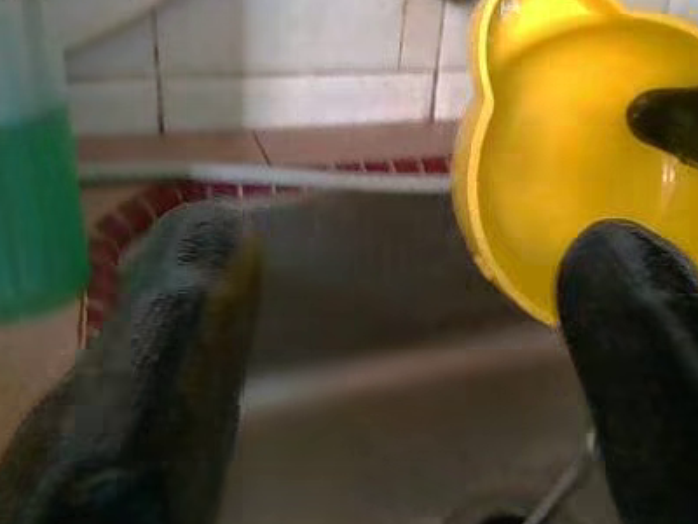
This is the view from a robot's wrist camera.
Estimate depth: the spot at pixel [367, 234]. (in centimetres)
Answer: 42.1 cm
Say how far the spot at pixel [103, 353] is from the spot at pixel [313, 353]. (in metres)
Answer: 0.386 m
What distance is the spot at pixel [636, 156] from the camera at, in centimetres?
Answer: 26.6 cm
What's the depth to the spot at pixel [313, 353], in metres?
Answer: 0.451 m
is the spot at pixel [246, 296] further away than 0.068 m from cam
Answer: Yes
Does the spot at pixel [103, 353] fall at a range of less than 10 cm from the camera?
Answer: Yes
